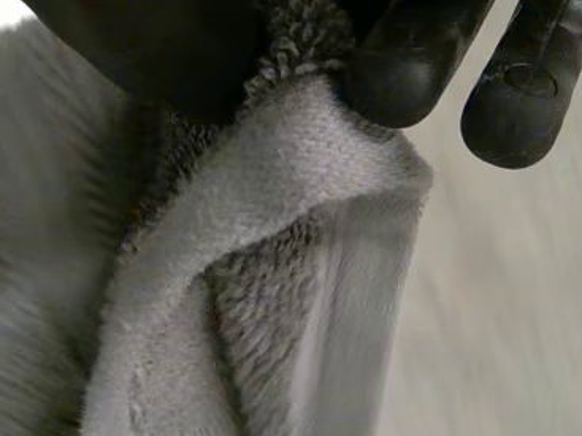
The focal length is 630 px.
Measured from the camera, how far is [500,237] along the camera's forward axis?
54.8 centimetres

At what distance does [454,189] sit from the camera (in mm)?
556

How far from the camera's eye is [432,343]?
58.2cm

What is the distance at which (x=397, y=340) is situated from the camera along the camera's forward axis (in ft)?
1.959

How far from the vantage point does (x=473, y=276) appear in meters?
0.561

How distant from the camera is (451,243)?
22.21 inches

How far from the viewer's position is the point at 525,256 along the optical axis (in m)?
0.543

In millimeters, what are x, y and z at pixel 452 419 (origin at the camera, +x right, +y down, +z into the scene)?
(149, 185, 585)

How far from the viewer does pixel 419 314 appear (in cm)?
58.3

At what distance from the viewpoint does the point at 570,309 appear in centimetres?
53.6

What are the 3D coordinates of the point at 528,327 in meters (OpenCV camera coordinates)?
(0.209, 0.096, 0.550)
